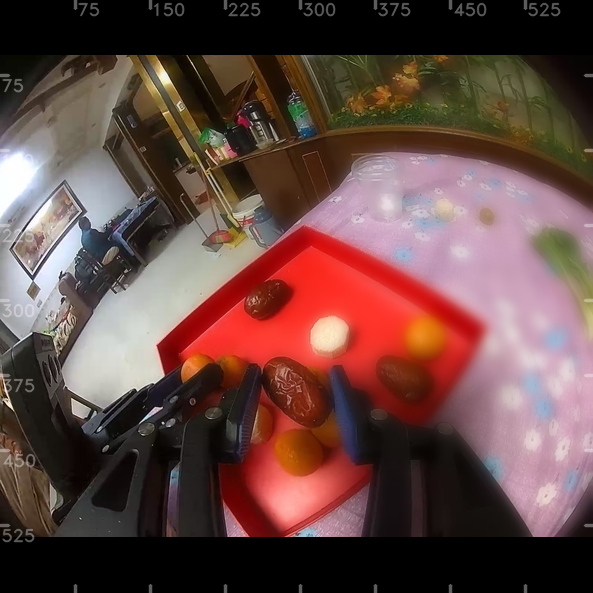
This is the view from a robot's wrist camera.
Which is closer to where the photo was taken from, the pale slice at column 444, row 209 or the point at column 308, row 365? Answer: The point at column 308, row 365.
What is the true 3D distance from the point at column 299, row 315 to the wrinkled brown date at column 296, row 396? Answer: About 13.3 centimetres.
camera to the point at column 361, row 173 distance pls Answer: About 25.1 centimetres.
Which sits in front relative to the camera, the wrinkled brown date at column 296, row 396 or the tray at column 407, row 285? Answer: The wrinkled brown date.
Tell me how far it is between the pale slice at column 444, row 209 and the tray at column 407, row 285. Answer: About 16.9 centimetres.
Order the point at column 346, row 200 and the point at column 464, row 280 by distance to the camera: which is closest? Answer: The point at column 464, row 280.
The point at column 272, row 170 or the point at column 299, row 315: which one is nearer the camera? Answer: The point at column 299, row 315.
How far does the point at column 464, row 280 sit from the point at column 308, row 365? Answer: About 18.8 centimetres.
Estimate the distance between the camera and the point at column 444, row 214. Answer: About 24.4 centimetres.
